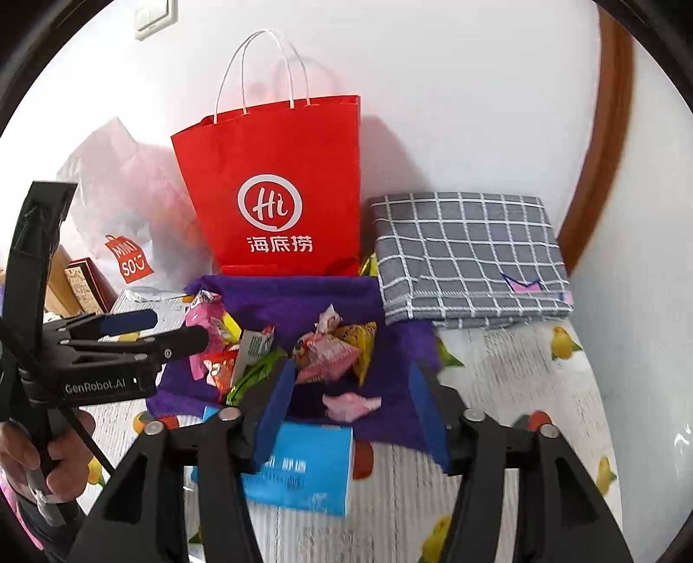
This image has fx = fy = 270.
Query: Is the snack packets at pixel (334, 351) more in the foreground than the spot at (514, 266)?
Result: yes
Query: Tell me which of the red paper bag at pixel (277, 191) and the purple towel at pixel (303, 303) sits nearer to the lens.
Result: The closer one is the red paper bag.
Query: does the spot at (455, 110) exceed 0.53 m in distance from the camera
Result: no
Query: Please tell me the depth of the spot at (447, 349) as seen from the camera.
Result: Somewhere near 33.6 cm.
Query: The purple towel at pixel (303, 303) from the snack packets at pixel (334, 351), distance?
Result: I get 13.4 cm.
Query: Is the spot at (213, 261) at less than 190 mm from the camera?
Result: no
